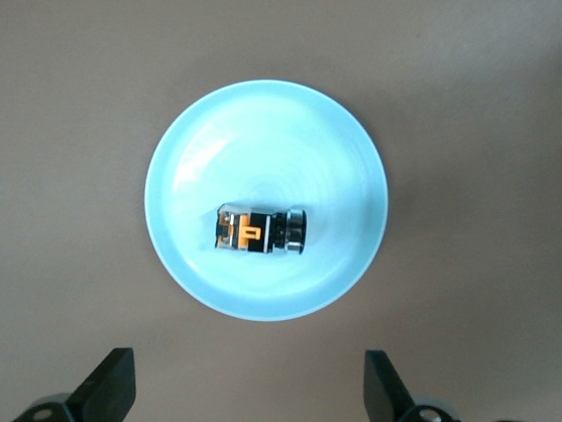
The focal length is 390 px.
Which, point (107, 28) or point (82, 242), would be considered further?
point (82, 242)

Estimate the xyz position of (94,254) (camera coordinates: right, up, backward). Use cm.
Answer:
(-15.8, -3.7, -32.5)

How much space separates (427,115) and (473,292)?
6.07 inches

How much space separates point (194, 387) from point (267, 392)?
0.219ft

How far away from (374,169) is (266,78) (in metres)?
0.108

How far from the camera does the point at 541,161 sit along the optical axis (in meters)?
0.315

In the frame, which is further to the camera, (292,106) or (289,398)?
(289,398)

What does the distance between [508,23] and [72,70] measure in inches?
13.12

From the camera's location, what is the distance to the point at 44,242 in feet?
1.060

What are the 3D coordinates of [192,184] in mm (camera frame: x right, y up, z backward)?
(-70, 21, -310)

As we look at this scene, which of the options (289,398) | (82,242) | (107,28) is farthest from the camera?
(289,398)

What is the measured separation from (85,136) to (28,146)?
48mm

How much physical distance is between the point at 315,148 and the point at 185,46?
126 millimetres

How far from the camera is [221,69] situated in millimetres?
302

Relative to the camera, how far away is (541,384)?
1.140 feet

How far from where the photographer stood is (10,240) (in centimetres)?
32.2

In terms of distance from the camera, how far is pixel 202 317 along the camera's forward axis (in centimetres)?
33.5

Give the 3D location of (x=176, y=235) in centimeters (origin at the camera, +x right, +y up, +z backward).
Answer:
(-8.5, -2.0, -31.5)

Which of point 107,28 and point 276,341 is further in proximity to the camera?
point 276,341

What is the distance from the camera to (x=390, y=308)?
33.5 cm

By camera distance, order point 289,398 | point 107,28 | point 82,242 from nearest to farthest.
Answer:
point 107,28, point 82,242, point 289,398

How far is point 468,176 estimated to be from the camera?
0.317 m

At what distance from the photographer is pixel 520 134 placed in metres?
0.312
